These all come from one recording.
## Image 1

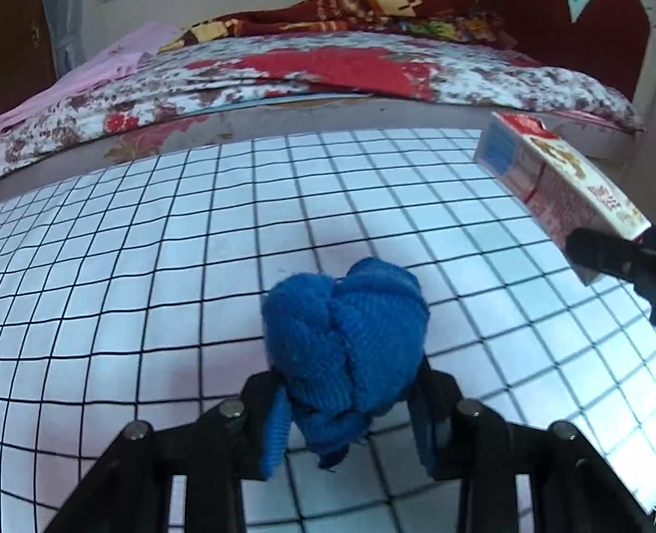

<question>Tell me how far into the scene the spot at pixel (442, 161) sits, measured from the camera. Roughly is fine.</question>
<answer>It's roughly 37 cm from the lens.</answer>
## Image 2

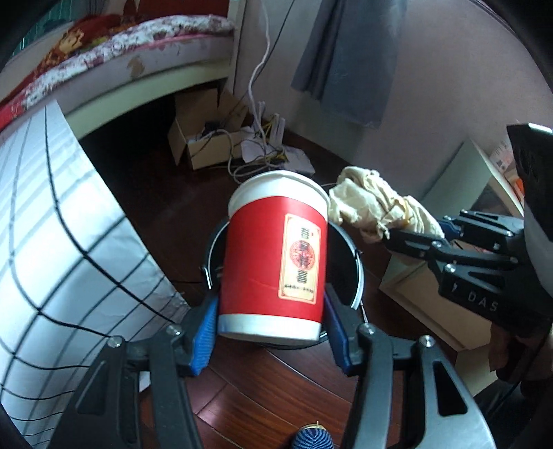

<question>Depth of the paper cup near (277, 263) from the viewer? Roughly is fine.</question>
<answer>Its depth is about 9 cm.</answer>
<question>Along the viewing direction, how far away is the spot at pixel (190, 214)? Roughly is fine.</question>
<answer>The depth is 61 cm.</answer>
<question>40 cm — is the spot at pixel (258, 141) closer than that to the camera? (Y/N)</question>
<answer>N</answer>
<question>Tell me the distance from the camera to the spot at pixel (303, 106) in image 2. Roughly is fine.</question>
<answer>71 cm from the camera.</answer>
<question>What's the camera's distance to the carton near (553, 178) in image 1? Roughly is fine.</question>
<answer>The carton near (553, 178) in image 1 sits about 13 cm away.</answer>
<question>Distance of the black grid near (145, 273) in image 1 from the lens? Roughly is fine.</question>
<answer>Approximately 24 cm.</answer>
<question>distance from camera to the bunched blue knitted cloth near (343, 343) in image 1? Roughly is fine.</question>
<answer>I'd say 8 cm.</answer>
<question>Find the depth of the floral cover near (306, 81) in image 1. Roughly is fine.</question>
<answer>It's about 44 cm away.</answer>
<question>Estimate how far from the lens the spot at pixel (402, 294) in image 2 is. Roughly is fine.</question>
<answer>Estimated at 50 cm.</answer>
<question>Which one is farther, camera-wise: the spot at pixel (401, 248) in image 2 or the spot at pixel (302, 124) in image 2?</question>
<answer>The spot at pixel (302, 124) in image 2, by depth.</answer>
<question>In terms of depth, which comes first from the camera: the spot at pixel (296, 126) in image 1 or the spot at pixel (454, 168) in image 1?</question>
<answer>It's the spot at pixel (454, 168) in image 1.</answer>
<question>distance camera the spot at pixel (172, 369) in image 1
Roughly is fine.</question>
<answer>About 19 cm.</answer>
